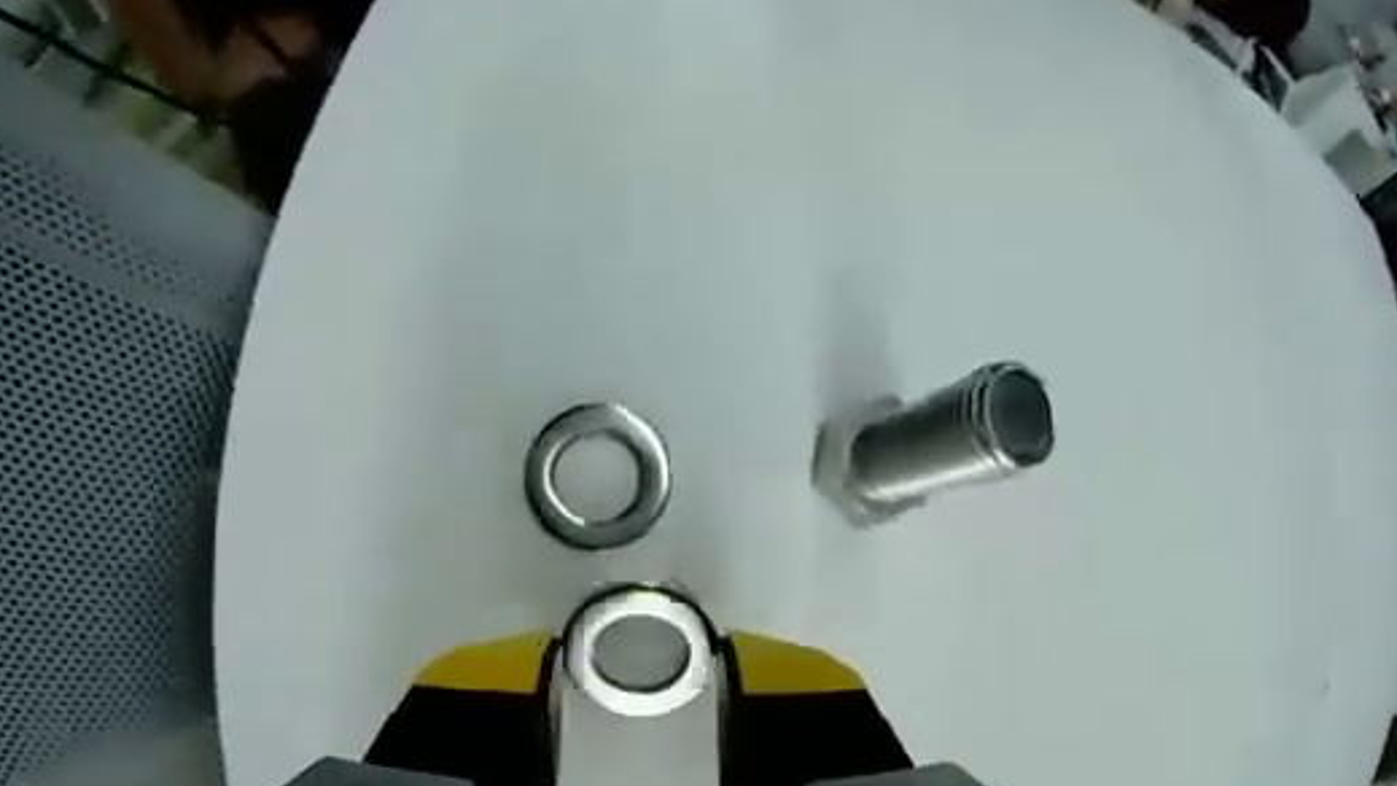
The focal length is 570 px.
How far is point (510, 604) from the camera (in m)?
0.137
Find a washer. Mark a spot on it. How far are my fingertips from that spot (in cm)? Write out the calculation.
Where the fingertips would meet: pixel (664, 617), depth ≈ 12.8 cm
Washer: pixel (588, 421), depth ≈ 14.6 cm
Ahead = object depth - fingertip depth = 14.6 - 12.8 = 1.8 cm
Right of the fingertips ≈ -1.9 cm
Down from the fingertips ≈ -4.6 cm
Distance = √(ahead² + right² + down²) = √(1.8² + (-1.9)² + (-4.6)²) = 5.3 cm
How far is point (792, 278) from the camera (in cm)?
15.6
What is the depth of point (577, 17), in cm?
18.3
